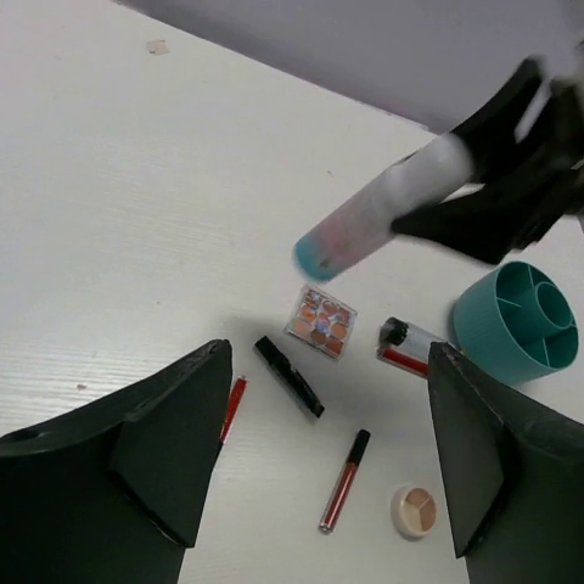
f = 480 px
> The round compact at <415, 511> lands on which side, left or right, if the image is flipped top-to-bottom?
1: left
2: right
2
> Printed on a clear overhead transparency and flipped over, which side of the round compact at <415, 511> would the palette at <323, 321> show up on, left or right?
1: left
2: right
2
